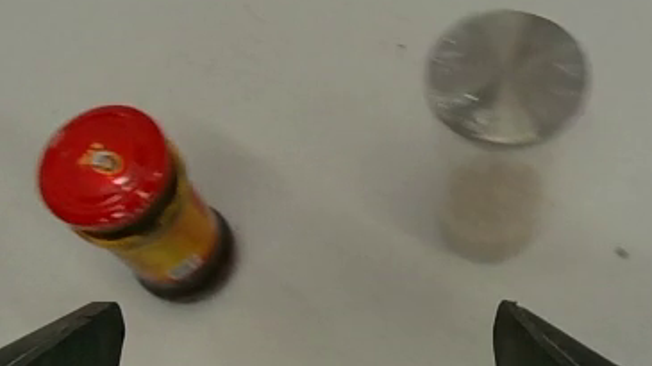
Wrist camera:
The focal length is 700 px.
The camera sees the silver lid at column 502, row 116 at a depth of 29 cm.
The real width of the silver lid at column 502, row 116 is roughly 7 cm.
